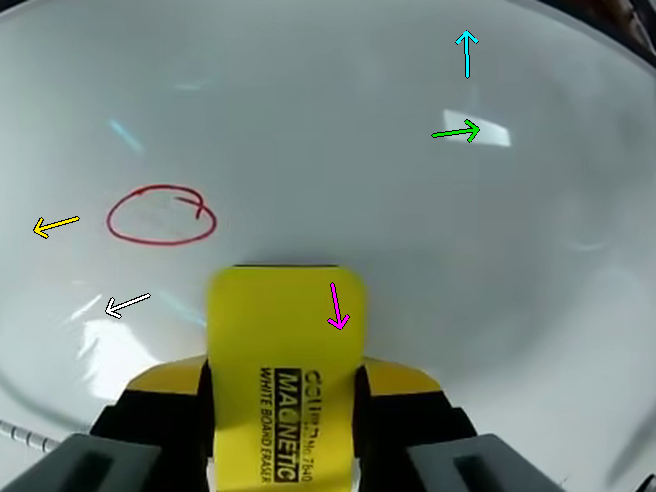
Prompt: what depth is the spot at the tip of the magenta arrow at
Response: 3.8 inches

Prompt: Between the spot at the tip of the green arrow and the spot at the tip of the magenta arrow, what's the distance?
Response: 4.4 inches

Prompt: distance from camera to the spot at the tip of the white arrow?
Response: 4.6 inches

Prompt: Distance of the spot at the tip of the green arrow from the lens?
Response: 5.6 inches

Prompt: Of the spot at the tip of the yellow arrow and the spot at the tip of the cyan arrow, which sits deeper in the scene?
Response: the spot at the tip of the cyan arrow

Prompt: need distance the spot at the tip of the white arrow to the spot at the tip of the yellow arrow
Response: 2.2 inches

